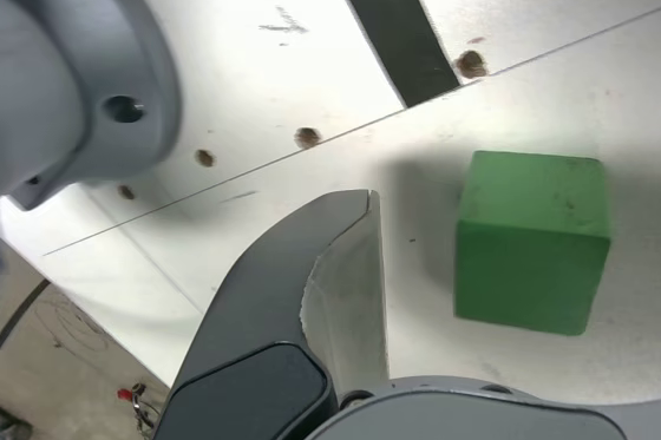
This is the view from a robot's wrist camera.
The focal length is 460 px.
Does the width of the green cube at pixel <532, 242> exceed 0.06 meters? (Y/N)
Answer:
N.
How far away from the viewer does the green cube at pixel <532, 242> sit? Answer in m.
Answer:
0.122 meters.
